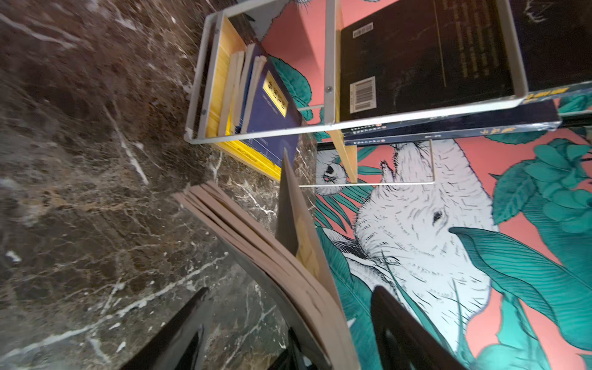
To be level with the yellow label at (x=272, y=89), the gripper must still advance 12.5in.
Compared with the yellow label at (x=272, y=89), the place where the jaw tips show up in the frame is lower.
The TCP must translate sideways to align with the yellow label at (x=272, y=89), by 1.0in to the left.
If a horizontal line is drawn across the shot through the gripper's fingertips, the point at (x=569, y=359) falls below it.
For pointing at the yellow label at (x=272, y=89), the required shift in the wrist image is up.
